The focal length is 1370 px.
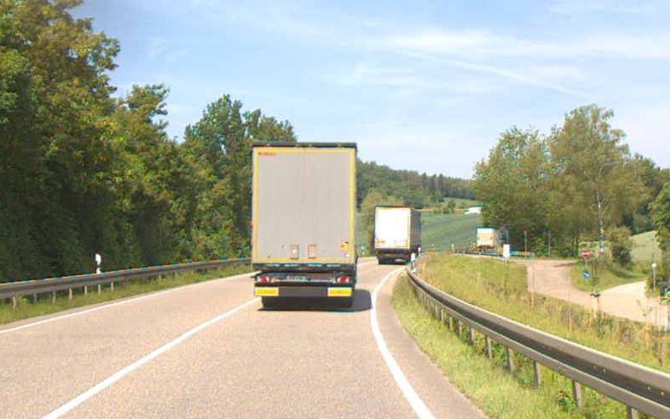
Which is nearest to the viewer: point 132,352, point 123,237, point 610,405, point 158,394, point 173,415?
point 610,405

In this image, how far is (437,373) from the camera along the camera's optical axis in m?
17.0

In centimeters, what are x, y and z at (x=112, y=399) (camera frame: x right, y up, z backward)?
(-229, -186, -1392)

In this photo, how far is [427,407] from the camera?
13.4 meters

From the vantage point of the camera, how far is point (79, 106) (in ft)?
155

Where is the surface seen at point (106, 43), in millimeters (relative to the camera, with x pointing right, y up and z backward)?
(-8236, 5675, -49131)

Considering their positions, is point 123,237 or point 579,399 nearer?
point 579,399

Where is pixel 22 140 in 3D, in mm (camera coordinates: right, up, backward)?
(-9796, 2041, -42774)

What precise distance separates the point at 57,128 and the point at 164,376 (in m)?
28.2

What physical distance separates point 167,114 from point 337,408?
5091 centimetres

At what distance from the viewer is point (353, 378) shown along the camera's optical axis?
16.3 meters

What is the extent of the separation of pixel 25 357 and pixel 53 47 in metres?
25.2

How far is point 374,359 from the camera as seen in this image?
62.0 feet

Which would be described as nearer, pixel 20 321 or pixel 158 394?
pixel 158 394

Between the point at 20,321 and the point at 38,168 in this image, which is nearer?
the point at 20,321

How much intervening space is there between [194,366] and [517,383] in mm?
5530

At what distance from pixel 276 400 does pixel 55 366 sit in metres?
4.93

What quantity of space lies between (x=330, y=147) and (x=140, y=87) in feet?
105

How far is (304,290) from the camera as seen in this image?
107ft

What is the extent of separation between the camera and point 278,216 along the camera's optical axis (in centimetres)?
3262

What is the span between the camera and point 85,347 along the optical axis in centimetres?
2092

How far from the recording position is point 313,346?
21339mm

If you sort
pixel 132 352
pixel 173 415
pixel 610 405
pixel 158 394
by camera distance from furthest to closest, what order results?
pixel 132 352
pixel 158 394
pixel 173 415
pixel 610 405
